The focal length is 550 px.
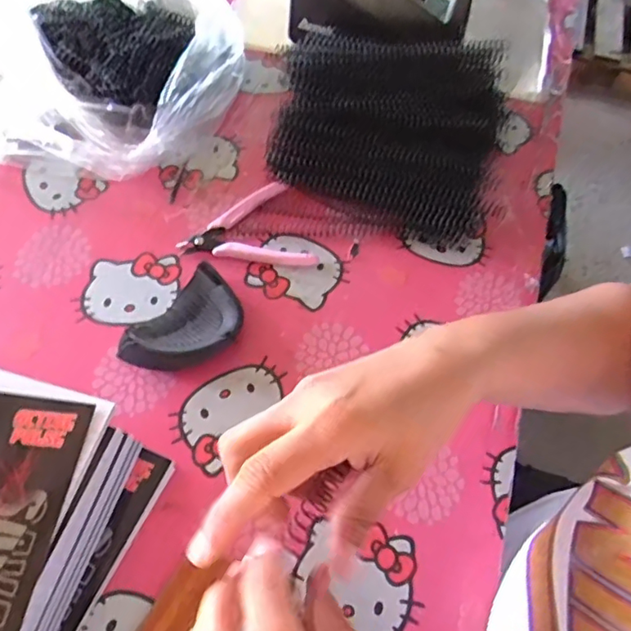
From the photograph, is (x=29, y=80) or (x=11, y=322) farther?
(x=29, y=80)

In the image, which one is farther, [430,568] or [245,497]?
[430,568]

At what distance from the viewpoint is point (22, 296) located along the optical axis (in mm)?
471

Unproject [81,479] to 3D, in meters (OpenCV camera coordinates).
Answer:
(-0.145, 0.101, 0.342)

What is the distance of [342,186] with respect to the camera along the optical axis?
0.530 m

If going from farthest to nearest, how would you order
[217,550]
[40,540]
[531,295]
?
[531,295] > [40,540] > [217,550]

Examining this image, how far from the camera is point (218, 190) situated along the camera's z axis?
1.809 ft

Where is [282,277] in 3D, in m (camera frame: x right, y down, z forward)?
(-0.030, -0.034, 0.496)

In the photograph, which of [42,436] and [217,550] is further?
[42,436]

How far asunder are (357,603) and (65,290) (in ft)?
1.116

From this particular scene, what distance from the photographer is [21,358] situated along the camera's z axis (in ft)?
1.441

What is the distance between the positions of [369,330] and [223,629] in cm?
30.8

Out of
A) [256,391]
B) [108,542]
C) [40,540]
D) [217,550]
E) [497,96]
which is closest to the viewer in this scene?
[217,550]

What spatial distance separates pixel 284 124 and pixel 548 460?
0.432 metres

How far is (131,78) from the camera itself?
1.824ft

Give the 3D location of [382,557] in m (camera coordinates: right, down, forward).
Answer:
(0.046, 0.167, 0.382)

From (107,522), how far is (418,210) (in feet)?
1.202

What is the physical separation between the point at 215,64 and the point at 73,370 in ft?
1.167

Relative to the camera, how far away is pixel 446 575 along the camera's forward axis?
14.97 inches

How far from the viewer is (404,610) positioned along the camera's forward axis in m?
0.366

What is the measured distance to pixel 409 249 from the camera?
524mm

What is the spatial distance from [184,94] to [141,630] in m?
0.462

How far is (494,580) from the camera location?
14.98 inches
